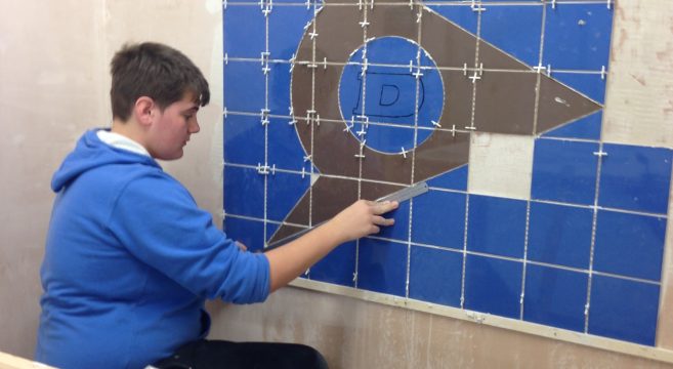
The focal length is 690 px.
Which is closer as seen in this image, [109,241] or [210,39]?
[109,241]

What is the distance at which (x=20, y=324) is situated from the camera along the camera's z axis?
1730 millimetres

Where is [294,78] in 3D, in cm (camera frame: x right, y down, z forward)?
(-9, -24, 155)

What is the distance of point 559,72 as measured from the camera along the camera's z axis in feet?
4.21

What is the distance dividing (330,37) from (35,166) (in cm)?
80

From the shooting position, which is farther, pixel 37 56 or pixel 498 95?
pixel 37 56

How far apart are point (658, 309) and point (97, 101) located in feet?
4.66

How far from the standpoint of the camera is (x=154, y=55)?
1.37 m

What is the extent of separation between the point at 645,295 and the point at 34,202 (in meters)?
1.40

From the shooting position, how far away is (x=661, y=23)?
1.20 meters

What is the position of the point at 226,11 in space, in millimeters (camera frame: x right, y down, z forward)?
(-259, -408, 1626)

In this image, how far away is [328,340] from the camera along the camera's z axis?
1.63 meters

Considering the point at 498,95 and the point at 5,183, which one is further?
the point at 5,183

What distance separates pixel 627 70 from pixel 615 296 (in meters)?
0.42

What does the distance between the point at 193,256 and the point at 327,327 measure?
0.48 meters

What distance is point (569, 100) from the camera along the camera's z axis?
50.5 inches

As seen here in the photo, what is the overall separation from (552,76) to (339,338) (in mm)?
764

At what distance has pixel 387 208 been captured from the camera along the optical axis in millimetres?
1471

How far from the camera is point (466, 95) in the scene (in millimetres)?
1371

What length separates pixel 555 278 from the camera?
4.42ft

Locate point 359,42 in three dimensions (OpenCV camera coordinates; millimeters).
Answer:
(48, -302, 1464)
